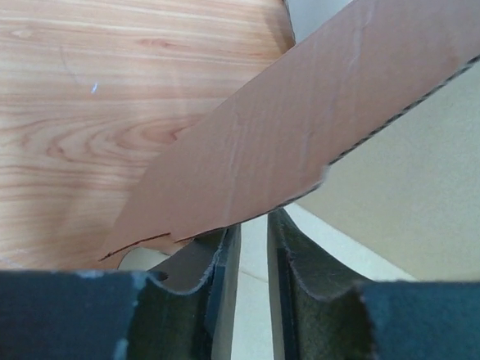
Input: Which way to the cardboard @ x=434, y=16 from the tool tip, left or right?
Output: Right
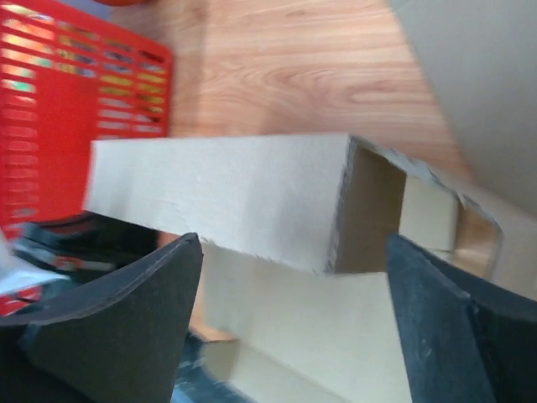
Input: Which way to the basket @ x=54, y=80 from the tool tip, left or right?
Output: Left
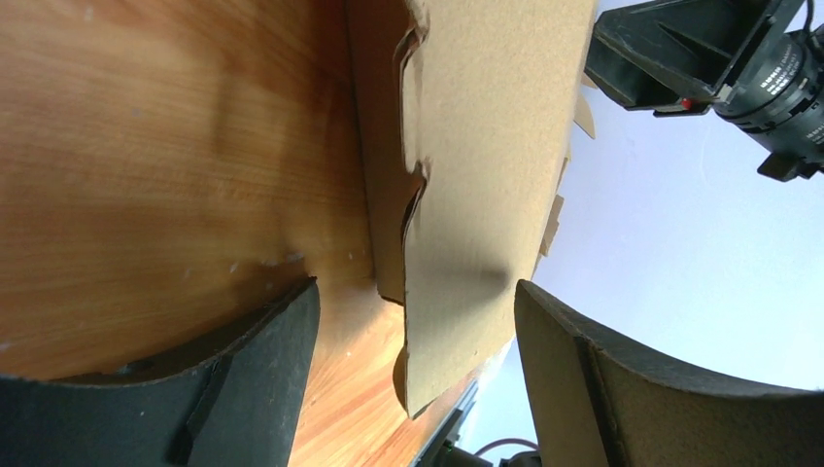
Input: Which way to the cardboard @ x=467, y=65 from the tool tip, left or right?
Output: Right
